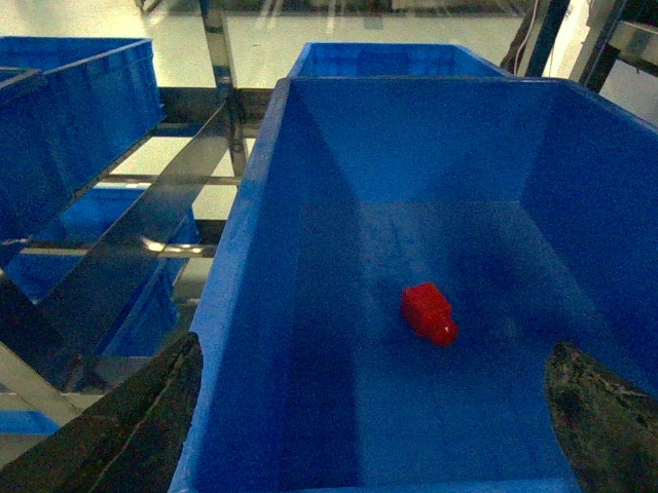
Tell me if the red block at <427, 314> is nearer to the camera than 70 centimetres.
yes
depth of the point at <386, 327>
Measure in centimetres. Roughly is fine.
The camera is 40 centimetres from the point at <386, 327>.
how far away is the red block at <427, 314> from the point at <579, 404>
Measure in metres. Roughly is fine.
I get 0.29 metres.
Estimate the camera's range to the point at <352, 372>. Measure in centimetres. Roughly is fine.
About 36 centimetres.
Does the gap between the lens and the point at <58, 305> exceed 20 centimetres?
yes
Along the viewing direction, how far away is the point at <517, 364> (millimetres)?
Close to 366 millimetres.
